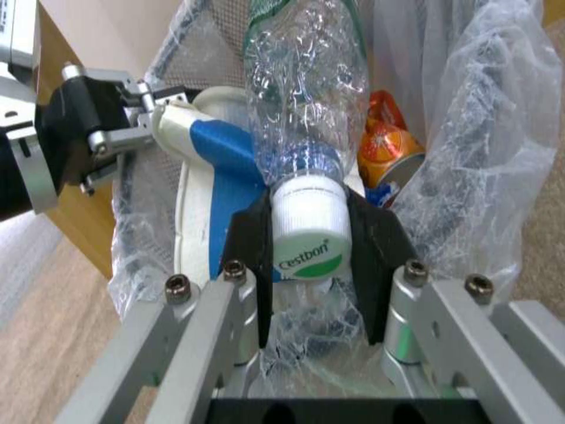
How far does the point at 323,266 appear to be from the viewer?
0.404 feet

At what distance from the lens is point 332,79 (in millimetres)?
126

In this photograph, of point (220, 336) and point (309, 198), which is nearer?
point (220, 336)

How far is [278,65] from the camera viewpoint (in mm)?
127

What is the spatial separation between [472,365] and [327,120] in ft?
0.289

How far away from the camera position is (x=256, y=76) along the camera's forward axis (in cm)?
13.1

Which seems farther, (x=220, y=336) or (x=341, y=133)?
(x=341, y=133)

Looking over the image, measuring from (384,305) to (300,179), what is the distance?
0.050 metres

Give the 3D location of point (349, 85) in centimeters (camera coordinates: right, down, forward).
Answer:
(3.0, -4.4, 12.9)

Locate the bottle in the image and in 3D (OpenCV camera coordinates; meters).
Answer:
[300,117], at (0.007, -0.031, 0.124)

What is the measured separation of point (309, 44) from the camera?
126 mm

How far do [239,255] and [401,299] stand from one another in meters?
0.051

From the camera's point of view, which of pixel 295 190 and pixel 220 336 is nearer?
pixel 220 336

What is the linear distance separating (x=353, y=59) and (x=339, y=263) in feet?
0.231

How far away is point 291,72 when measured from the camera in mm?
125

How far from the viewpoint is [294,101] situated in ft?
0.409

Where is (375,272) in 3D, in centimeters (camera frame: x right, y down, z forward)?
(3.0, 1.5, 9.4)

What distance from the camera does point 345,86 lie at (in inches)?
5.03
